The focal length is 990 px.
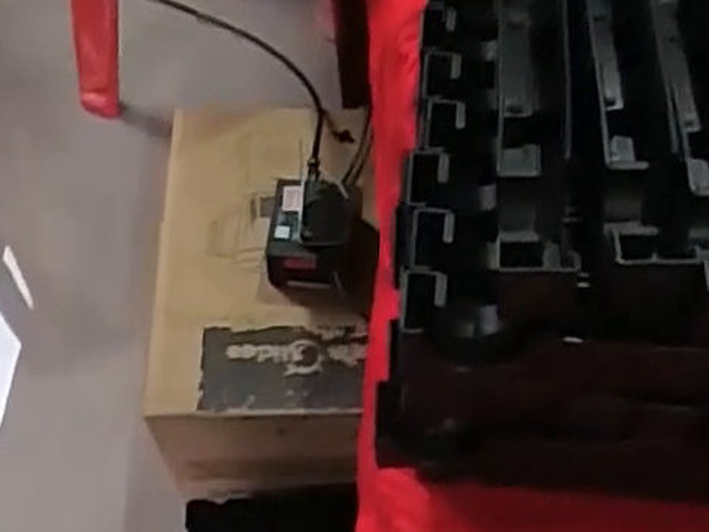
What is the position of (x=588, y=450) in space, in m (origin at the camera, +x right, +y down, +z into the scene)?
(0.089, 0.070, 0.373)

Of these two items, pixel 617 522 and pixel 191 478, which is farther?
pixel 191 478

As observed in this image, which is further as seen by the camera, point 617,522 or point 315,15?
point 315,15

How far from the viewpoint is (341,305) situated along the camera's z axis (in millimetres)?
834

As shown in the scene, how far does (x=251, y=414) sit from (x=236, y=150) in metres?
0.317

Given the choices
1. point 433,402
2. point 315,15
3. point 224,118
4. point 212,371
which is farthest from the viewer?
point 315,15

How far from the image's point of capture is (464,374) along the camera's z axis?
0.334 m

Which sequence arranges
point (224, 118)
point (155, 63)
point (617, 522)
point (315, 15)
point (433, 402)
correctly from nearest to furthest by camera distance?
point (433, 402) → point (617, 522) → point (224, 118) → point (155, 63) → point (315, 15)

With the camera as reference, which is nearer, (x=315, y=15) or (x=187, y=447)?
(x=187, y=447)

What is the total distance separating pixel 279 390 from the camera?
2.574 feet

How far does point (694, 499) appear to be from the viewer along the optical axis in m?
0.397

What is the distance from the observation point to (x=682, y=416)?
1.119ft

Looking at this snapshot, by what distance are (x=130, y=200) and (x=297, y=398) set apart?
2.139ft

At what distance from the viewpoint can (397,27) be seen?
23.85 inches

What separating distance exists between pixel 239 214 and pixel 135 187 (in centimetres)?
46.0

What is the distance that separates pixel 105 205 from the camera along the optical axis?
1433 millimetres

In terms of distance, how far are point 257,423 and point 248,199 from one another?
0.228 meters

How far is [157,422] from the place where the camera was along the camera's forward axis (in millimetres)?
781

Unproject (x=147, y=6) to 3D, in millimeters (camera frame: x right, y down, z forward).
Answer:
(-239, -299, 1149)

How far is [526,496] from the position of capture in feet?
1.332

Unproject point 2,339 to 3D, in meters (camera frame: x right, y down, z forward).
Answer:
(-0.674, 0.142, 1.915)

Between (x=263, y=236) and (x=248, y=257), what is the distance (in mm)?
23

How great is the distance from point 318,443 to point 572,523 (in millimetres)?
427
